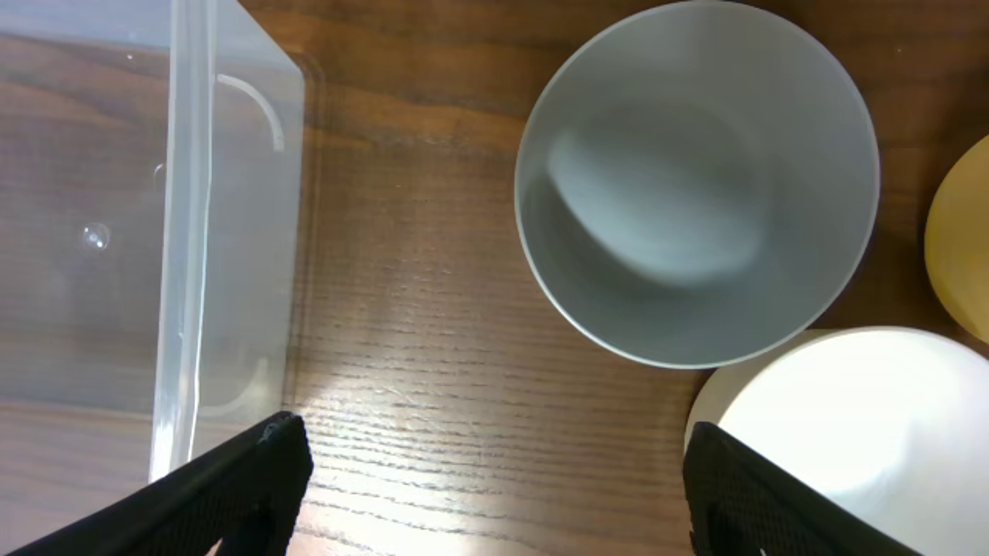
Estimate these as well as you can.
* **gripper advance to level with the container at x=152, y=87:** 5.9 in.
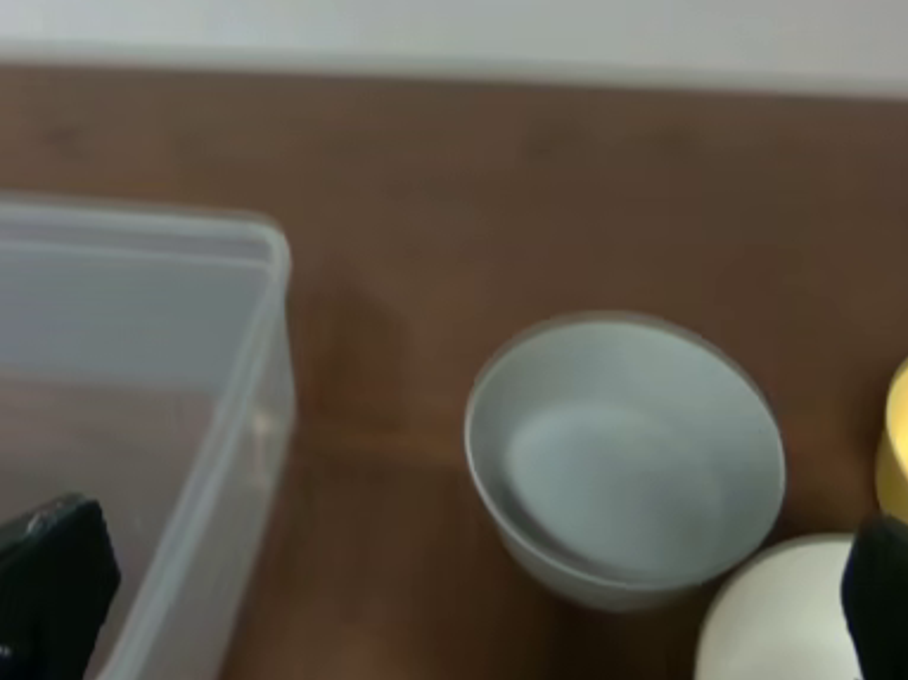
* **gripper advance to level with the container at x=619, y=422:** 8.7 in.
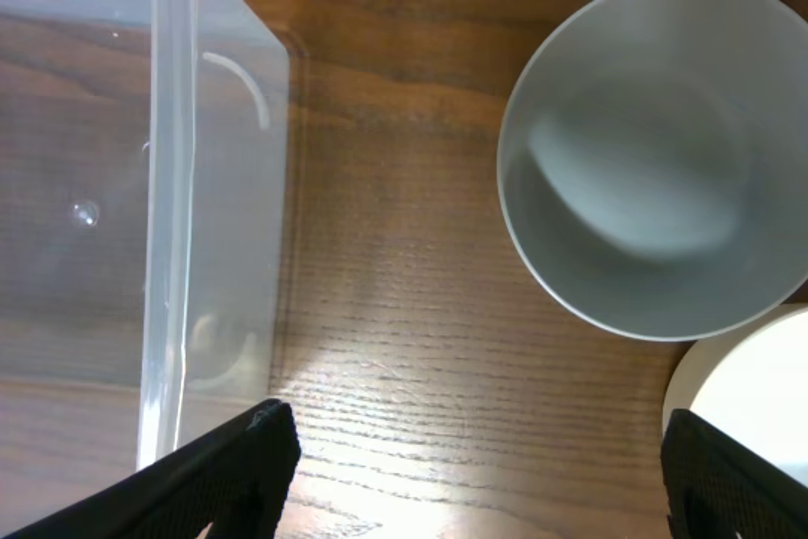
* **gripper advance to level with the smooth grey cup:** 5.4 in.
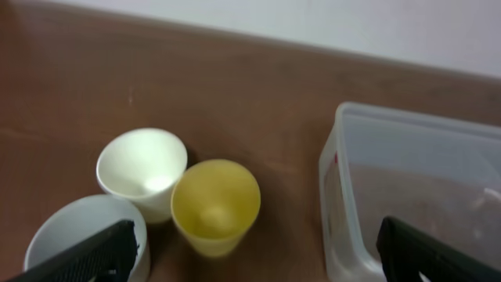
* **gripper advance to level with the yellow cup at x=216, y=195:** 6.1 in.
